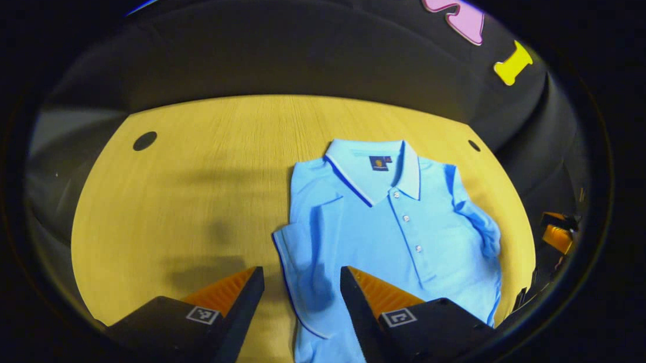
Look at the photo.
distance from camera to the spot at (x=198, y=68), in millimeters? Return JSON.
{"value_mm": 218}
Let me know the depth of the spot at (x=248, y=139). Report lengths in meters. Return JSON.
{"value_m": 0.270}
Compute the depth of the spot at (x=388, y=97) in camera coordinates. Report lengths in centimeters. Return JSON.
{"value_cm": 39.5}
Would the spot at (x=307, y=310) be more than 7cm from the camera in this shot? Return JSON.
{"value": true}
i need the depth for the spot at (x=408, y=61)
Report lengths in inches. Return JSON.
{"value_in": 10.6}
